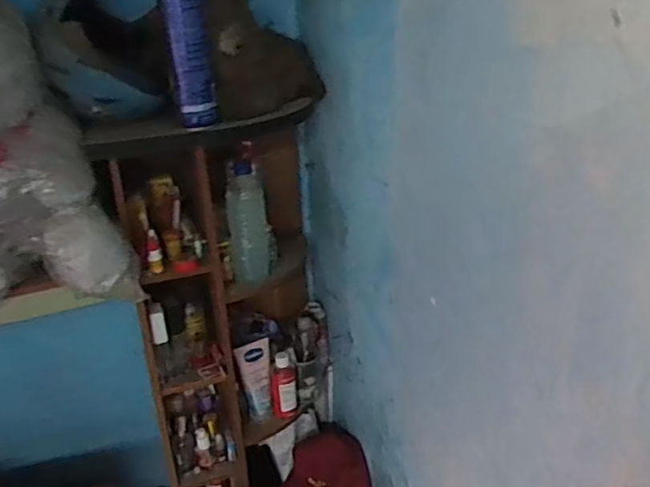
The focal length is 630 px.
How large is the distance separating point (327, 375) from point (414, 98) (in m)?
0.794

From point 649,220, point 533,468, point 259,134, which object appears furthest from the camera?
point 259,134

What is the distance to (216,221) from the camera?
1.099 meters

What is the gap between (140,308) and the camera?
1.064 meters

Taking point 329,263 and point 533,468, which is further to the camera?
point 329,263

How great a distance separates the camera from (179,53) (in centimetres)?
91.7

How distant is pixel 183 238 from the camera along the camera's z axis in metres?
1.132

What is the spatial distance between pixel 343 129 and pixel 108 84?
0.398 metres

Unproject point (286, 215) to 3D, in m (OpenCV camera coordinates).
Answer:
(-0.083, -0.059, 1.352)

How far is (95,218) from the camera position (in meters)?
0.940

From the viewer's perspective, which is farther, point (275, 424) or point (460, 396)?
point (275, 424)

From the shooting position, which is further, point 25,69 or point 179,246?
point 179,246

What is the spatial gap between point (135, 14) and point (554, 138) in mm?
820

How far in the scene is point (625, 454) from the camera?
0.597 metres

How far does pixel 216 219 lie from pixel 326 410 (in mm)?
618

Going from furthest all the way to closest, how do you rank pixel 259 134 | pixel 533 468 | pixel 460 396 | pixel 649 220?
pixel 259 134
pixel 460 396
pixel 533 468
pixel 649 220

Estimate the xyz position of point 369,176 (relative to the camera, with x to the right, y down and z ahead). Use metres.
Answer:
(0.074, -0.112, 1.053)

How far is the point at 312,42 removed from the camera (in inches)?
46.00

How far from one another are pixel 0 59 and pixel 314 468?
3.337ft

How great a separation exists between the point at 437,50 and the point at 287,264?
66.2 centimetres

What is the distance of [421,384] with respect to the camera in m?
0.996

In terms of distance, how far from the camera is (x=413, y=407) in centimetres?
105.1

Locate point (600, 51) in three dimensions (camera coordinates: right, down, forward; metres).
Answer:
(0.236, -0.164, 0.538)
